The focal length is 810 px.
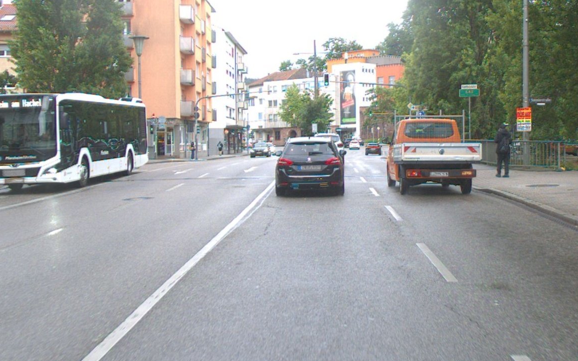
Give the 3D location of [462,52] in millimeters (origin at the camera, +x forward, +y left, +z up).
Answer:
(58678, -12833, 9010)

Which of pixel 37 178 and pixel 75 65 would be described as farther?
pixel 75 65

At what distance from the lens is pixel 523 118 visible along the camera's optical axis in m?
30.1

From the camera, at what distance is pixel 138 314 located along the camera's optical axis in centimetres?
714

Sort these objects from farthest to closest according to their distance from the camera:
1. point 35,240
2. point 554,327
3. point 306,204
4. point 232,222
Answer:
point 306,204 → point 232,222 → point 35,240 → point 554,327

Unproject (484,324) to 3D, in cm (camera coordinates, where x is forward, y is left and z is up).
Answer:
(658, -159, -112)

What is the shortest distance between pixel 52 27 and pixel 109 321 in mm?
58047

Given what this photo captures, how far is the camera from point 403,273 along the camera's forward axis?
9.11 meters

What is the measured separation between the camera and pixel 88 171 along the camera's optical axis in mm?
27605

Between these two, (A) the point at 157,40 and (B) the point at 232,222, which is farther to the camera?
(A) the point at 157,40

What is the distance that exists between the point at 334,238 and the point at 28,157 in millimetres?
15752

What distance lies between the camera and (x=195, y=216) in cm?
1604

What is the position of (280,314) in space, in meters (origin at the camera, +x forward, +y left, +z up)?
(7.11, 0.07, -1.11)

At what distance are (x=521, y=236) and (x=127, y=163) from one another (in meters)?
23.1

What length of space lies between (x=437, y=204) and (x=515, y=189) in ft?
11.0

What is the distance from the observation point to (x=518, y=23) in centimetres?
3455

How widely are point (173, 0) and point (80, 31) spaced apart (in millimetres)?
14055

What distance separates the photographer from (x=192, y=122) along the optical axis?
79.1 metres

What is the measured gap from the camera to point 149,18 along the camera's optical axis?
242 ft

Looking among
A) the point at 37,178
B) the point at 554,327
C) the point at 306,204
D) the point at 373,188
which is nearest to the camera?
the point at 554,327

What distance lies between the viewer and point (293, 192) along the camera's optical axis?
21.7 m

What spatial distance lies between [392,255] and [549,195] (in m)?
8.51
